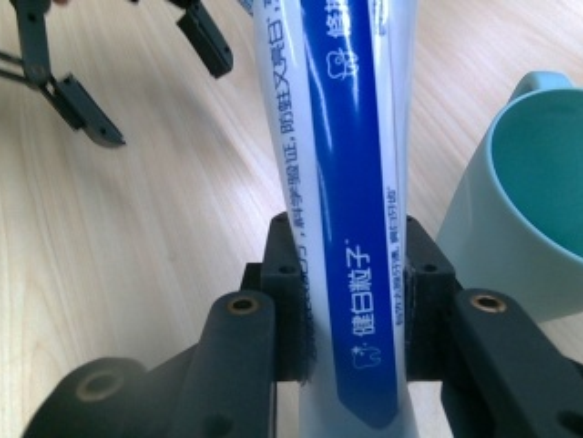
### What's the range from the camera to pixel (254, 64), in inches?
12.8 inches, roughly.

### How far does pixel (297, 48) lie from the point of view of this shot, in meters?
I'd say 0.067 meters.

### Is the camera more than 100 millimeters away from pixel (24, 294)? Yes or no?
yes

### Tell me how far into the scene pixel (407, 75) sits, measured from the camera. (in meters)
Pixel (407, 75) sits about 0.074 meters away.

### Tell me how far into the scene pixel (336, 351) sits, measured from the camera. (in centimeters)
It's about 7.8 centimeters away.

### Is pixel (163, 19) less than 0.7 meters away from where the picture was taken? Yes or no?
yes

